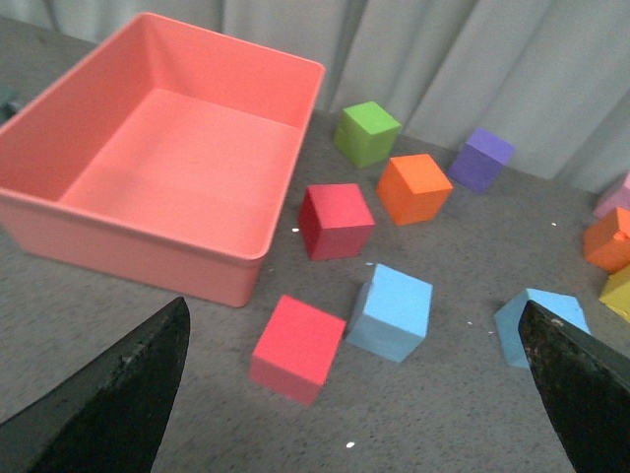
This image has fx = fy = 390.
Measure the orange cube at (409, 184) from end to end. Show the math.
Actual size ≈ 9.6 cm
Endpoints: (392, 158), (432, 218)
Size in the image = √((432 − 392)² + (218 − 158)²) = 72 px
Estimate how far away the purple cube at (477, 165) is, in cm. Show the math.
Actual size ≈ 8.3 cm
Endpoints: (465, 185), (496, 136)
Size in the image = √((496 − 465)² + (185 − 136)²) = 58 px
Depth = focal length × actual size / size in the image = 390 × 8.3 / 58 = 55.8 cm
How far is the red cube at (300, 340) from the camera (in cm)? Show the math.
Actual size ≈ 7.8 cm
Endpoints: (278, 391), (315, 309)
Size in the image = √((315 − 278)² + (391 − 309)²) = 90 px
Depth = focal length × actual size / size in the image = 390 × 7.8 / 90 = 33.8 cm
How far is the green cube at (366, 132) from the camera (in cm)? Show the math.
Actual size ≈ 8.2 cm
Endpoints: (345, 154), (387, 112)
Size in the image = √((387 − 345)² + (154 − 112)²) = 59 px
Depth = focal length × actual size / size in the image = 390 × 8.2 / 59 = 54.2 cm
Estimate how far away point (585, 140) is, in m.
0.59
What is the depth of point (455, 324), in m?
0.43
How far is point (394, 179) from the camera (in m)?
0.49
